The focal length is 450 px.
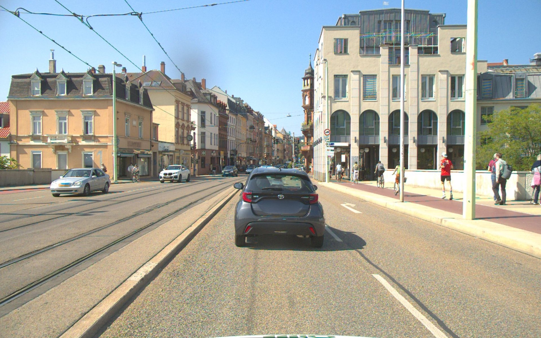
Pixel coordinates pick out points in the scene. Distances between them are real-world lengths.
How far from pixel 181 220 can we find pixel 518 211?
9970mm

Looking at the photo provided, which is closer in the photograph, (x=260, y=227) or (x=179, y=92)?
(x=260, y=227)

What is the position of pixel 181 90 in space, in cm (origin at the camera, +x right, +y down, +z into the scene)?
(-1442, -1121, 7034)

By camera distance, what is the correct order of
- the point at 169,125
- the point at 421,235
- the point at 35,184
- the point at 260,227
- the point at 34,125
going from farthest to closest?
the point at 169,125 → the point at 34,125 → the point at 35,184 → the point at 421,235 → the point at 260,227

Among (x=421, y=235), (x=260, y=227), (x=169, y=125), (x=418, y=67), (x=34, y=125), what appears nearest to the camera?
(x=260, y=227)

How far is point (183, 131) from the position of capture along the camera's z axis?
232 ft

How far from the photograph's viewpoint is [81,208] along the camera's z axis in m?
16.1

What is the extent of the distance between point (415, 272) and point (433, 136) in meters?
40.8

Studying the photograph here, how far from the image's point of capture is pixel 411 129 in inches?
1764

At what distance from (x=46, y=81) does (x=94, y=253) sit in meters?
46.5

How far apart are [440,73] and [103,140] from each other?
34.6m

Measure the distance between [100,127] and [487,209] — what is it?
41248 mm

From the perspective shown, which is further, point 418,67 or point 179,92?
point 179,92

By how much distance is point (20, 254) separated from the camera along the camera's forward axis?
7.57 meters

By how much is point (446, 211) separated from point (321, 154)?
111 feet

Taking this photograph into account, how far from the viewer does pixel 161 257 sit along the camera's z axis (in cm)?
713

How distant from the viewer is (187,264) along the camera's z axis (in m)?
7.08

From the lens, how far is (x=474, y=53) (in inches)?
480

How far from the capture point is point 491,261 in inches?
305

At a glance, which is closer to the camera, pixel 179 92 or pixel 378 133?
pixel 378 133

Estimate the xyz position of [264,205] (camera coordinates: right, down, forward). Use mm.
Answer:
(-193, 680, 8304)

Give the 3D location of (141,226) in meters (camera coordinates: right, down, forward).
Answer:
(-3.23, 1.40, 10.98)

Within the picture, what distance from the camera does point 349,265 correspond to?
26.1ft
